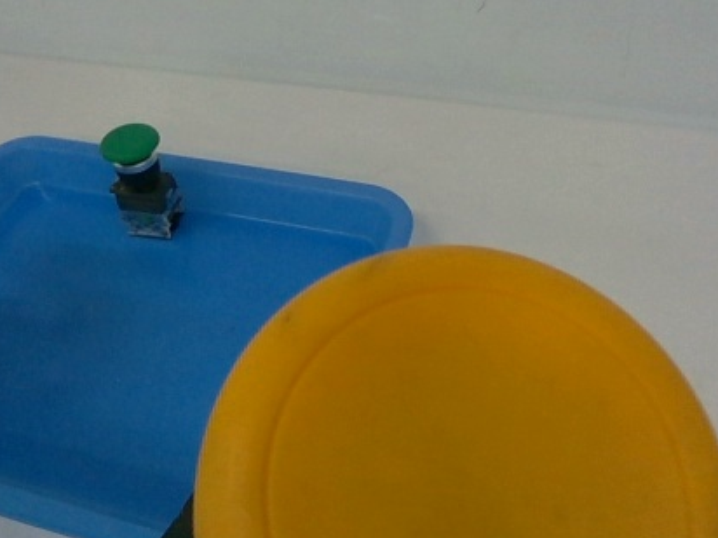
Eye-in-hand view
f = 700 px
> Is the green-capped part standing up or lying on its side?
standing upright
> what depth is the yellow button seen at 469,455 at
6.7cm.
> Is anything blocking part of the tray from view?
yes, a round yellow-orange object
> Is pixel 603,32 nearer the camera than pixel 211,448 is? (yes/no)
No.
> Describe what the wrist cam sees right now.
A blue tray sits on a pale surface, with a small green-capped push button standing near its back edge. A round yellow-orange disc-like object fills much of the lower right and covers part of the tray.
